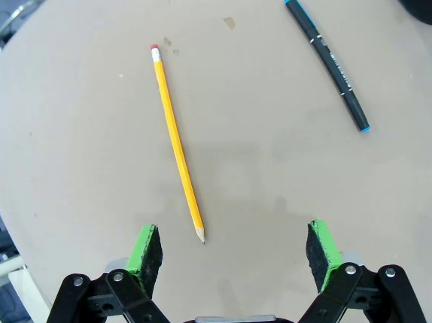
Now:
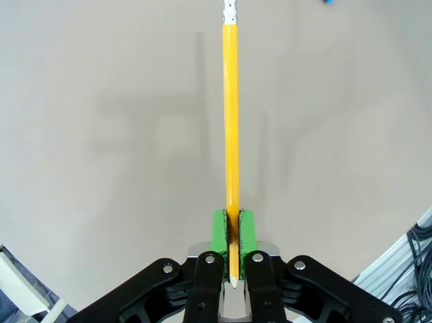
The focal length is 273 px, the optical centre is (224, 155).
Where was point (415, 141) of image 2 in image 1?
[429, 265]
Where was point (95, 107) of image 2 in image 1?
[138, 198]
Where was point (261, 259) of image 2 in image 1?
on the gripper
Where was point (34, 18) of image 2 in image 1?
[92, 102]
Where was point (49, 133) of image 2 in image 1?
[94, 207]
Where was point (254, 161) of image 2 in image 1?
[269, 272]
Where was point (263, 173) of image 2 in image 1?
[275, 282]
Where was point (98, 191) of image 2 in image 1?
hidden
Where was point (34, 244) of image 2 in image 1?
hidden
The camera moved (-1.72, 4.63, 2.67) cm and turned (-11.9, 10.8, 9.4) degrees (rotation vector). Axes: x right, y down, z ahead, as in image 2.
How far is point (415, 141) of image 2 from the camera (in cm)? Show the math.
Same point in image 1: (429, 265)
Lens distortion: too large to triangulate
Depth ≈ 23.2 cm
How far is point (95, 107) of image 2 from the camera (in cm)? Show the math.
Same point in image 1: (138, 198)
Lens distortion: too large to triangulate
Depth ≈ 20.1 cm
